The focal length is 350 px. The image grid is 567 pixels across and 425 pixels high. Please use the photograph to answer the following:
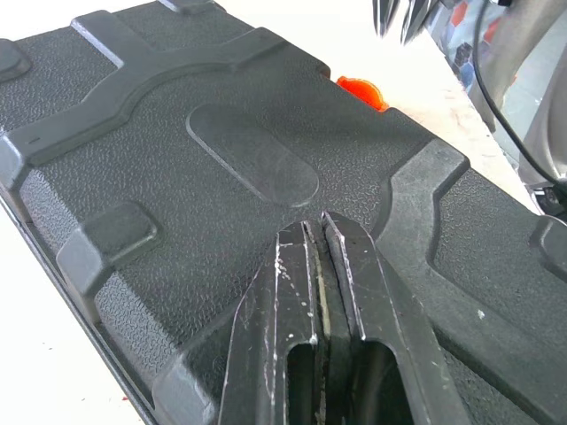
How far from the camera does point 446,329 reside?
0.096 m

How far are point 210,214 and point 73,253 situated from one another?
0.142 feet

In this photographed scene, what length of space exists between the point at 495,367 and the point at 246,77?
0.150 m

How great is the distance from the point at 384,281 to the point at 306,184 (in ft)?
0.215

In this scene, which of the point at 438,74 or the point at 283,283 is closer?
the point at 283,283

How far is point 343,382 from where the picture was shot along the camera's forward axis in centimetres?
6.2

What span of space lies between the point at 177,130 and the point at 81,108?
0.041 m

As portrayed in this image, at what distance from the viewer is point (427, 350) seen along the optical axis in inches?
2.21

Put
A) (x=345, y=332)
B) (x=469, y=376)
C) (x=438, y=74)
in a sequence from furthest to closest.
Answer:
(x=438, y=74) → (x=469, y=376) → (x=345, y=332)

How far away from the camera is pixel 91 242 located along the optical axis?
4.02 inches

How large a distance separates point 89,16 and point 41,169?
2.83 inches

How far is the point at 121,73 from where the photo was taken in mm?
156

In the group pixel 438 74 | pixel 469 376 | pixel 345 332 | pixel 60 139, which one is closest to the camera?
pixel 345 332

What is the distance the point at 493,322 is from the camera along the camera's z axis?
10.1cm

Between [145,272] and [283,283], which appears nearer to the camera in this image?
[283,283]

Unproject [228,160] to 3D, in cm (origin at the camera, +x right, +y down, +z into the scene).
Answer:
(-2.1, -1.9, 12.8)

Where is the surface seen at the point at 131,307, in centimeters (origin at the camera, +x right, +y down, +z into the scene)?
(-4.2, 2.6, 9.5)

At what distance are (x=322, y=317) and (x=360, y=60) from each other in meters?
0.245

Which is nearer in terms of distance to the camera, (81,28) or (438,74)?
(81,28)

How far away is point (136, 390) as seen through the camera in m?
0.105

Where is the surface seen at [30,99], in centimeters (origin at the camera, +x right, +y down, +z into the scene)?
(-10.4, -4.6, 14.0)

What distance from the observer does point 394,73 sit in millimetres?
259

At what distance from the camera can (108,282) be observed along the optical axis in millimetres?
101
